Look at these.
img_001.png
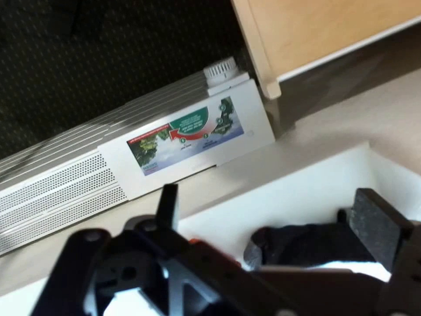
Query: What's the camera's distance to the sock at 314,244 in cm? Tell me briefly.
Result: Somewhere near 43.3 centimeters.
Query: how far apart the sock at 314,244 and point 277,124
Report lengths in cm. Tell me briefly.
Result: 30.6 centimeters
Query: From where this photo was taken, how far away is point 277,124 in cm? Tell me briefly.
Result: It's roughly 67.7 centimeters from the lens.
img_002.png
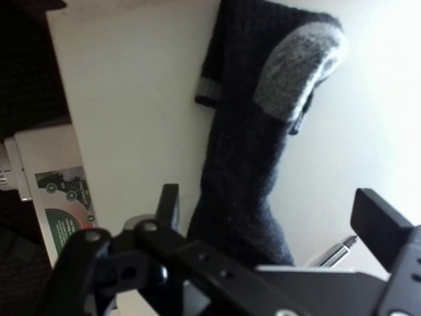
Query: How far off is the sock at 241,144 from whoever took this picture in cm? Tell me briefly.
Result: 16.3 centimeters, roughly.
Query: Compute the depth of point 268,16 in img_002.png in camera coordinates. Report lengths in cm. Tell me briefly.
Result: Around 17.9 centimeters.
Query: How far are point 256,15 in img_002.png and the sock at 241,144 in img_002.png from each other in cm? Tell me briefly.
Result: 7.4 centimeters
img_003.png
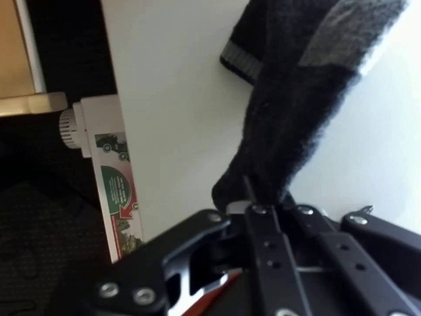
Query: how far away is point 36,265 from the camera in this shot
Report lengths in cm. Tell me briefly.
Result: 122.0 centimeters.
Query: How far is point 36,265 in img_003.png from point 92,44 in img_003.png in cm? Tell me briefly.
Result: approx 84.5 centimeters
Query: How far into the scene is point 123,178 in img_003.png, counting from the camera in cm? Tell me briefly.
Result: About 44.8 centimeters from the camera.
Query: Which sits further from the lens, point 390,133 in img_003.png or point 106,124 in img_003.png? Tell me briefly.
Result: Point 106,124 in img_003.png lies farther out.
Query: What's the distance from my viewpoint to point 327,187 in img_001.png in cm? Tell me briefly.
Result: The depth is 45.9 centimeters.
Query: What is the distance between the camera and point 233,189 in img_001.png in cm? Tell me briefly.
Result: Somewhere near 50.0 centimeters.
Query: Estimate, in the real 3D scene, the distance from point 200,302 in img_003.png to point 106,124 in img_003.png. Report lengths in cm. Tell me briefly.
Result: Around 35.8 centimeters.
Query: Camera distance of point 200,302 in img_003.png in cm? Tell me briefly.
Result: It's roughly 11.3 centimeters from the lens.
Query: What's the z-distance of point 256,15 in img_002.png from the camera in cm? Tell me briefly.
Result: Approximately 17.8 centimeters.
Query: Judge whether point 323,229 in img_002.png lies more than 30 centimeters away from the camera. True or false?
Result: False.
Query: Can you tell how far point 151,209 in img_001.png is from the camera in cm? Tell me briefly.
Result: Close to 56.4 centimeters.
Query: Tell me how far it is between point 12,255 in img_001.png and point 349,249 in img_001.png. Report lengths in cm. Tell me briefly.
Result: Best guess: 61.1 centimeters.
